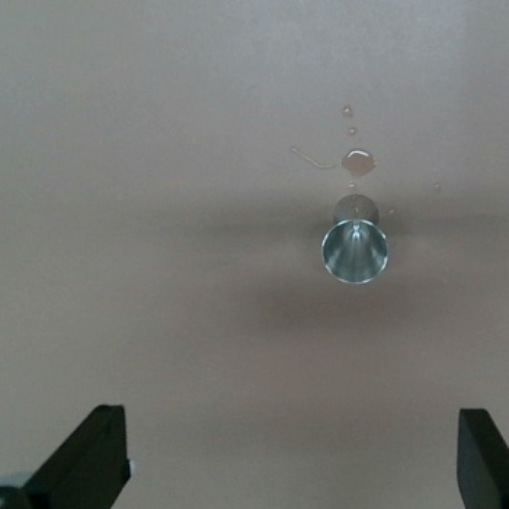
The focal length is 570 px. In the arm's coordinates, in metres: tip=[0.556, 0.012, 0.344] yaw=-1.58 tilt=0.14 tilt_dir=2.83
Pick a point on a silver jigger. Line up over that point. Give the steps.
Silver jigger: at (357, 242)
Spot straight below the gripper: (335, 187)
Offset right in the picture ≈ 0.018 m
Offset up in the picture ≈ -0.023 m
Picture right, in the arm's axes = (cos(yaw), sin(yaw)) = (cos(-1.58), sin(-1.58)) = (-0.009, -1.000)
Picture up, in the arm's axes = (-sin(yaw), cos(yaw)) = (1.000, -0.009)
Move = offset right × picture right + offset up × picture up = 0.018 × (-0.009, -1.000) + (-0.023) × (1.000, -0.009) = (-0.023, -0.018) m
Goal = tip + move = (0.556, 0.012) + (-0.023, -0.018) = (0.533, -0.006) m
Distance to move = √((-0.023)² + (-0.018)²) = 0.029 m
Already lined up (within 0.02 m)? 0.029 ≥ 0.02, so no
